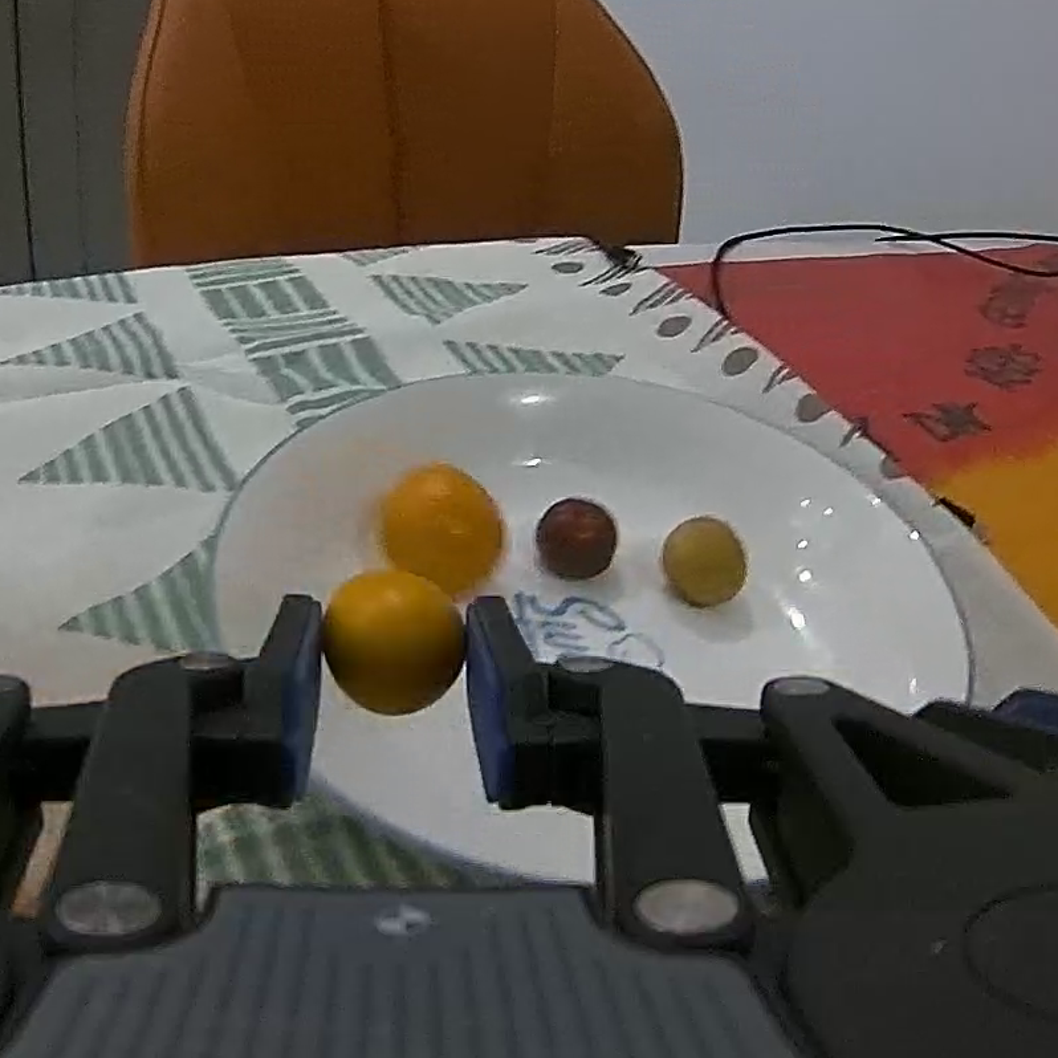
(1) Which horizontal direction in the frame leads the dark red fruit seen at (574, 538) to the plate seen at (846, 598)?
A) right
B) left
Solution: A
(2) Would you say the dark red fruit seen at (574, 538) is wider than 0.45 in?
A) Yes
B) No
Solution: A
